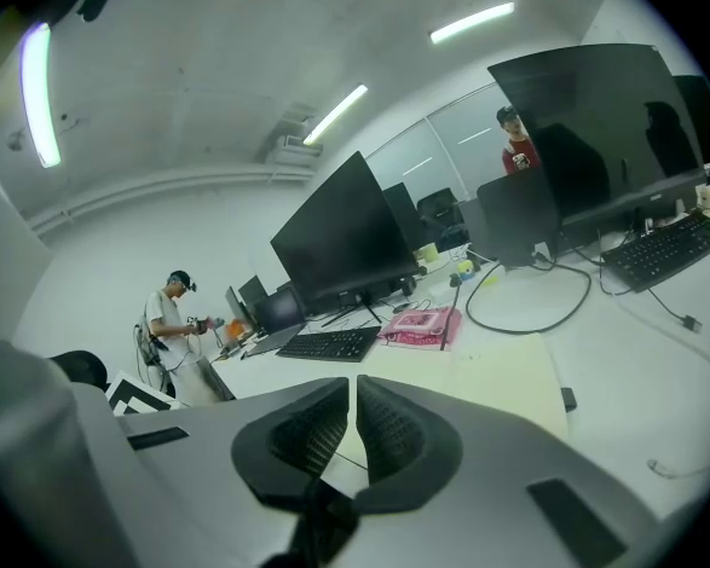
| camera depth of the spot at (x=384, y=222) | 48.9 centimetres |
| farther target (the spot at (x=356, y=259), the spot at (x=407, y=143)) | The spot at (x=407, y=143) |
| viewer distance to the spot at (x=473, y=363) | 25.1 centimetres |
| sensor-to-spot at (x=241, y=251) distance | 264.6 centimetres |
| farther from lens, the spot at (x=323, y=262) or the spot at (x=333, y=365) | The spot at (x=323, y=262) |
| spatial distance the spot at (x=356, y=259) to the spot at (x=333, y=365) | 33.8 centimetres |
